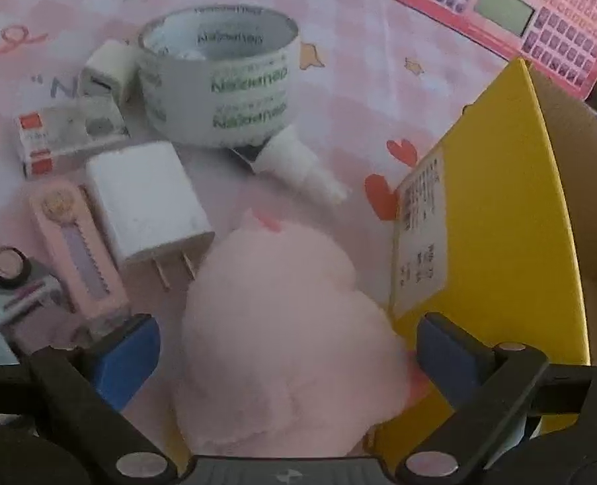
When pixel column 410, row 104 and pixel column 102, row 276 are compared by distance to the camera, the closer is pixel column 102, row 276.
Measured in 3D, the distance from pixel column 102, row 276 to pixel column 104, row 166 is 4.9 centimeters.
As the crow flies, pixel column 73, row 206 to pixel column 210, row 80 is 8.1 centimeters.
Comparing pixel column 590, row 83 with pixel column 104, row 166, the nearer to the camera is pixel column 104, row 166.
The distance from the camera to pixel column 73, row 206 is 19.7 centimeters.
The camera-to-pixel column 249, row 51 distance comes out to 27.2 centimeters.
